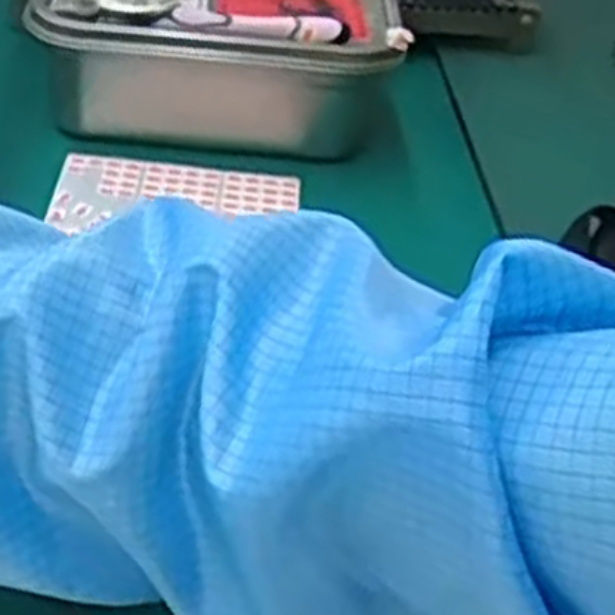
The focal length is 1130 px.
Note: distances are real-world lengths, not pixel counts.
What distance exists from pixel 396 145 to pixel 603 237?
169 mm

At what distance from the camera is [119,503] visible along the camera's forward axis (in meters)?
0.356

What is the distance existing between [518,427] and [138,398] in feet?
0.387

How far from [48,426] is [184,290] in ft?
0.195

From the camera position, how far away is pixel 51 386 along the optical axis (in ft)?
1.138

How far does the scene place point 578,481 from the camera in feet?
0.903

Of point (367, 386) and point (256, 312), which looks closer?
point (367, 386)

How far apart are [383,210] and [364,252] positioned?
37.8 cm

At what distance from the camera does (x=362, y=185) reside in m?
0.748

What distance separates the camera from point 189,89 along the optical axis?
69.9 cm

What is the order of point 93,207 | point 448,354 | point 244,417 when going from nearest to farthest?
point 448,354 → point 244,417 → point 93,207

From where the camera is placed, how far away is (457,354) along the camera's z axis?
283 millimetres

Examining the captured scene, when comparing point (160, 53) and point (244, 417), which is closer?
point (244, 417)

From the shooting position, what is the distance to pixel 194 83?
0.695 meters

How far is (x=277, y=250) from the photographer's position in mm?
361

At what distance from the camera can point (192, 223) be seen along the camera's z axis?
1.256 ft

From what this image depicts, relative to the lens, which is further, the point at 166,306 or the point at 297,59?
the point at 297,59

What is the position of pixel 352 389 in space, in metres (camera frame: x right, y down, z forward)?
(0.011, 0.021, 0.293)

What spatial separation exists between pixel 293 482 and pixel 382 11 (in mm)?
538

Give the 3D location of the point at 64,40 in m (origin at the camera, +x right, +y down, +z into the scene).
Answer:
(-0.150, -0.165, 0.680)

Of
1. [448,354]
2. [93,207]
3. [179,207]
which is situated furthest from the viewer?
[93,207]

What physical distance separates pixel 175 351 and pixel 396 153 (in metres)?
0.434

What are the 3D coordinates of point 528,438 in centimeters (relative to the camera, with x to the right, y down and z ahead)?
(5.3, 3.1, 28.3)
